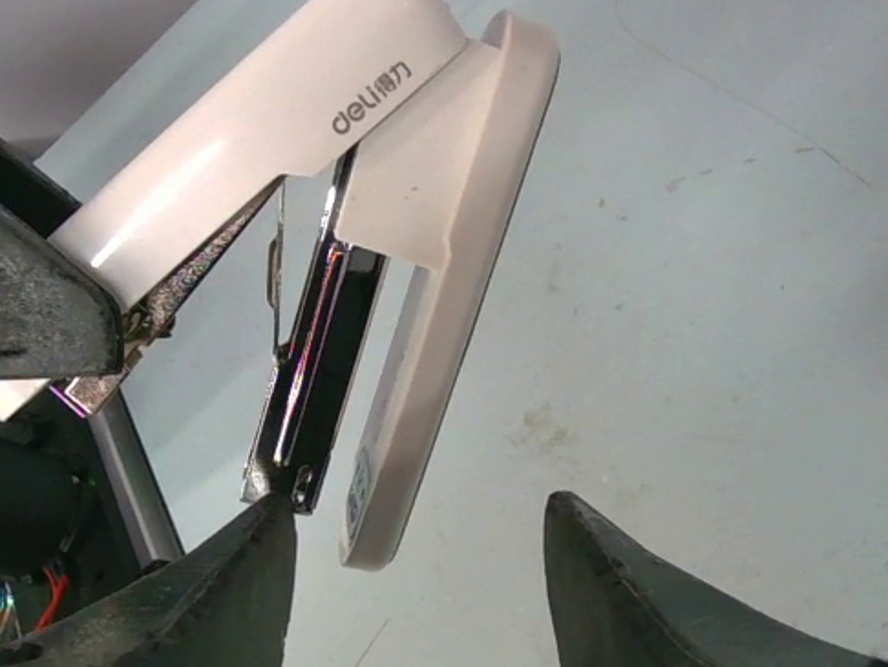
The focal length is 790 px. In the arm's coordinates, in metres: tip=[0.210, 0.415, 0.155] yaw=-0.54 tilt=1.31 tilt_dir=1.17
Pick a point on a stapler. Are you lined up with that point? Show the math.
Stapler: pixel (399, 99)
Where the gripper would land, going straight down: (613, 614)
Error right in the picture ~ 0.021 m (measured in the arm's xy plane; from this camera angle, the point appears left of the landing spot)
Error up in the picture ~ 0.051 m
Picture right, in the arm's axes = (cos(yaw), sin(yaw)) = (cos(-0.54), sin(-0.54)) = (0.858, -0.514)
Picture up, in the arm's axes = (-sin(yaw), cos(yaw)) = (0.514, 0.858)
Move = error right * picture right + error up * picture up = 0.021 * (0.858, -0.514) + 0.051 * (0.514, 0.858) = (0.044, 0.033) m
New position = tip + move = (0.210, 0.415) + (0.044, 0.033) = (0.254, 0.448) m
Length of the move = sqrt(0.044**2 + 0.033**2) = 0.055 m
Lined up (within 0.02 m)? 0.055 >= 0.02, so no
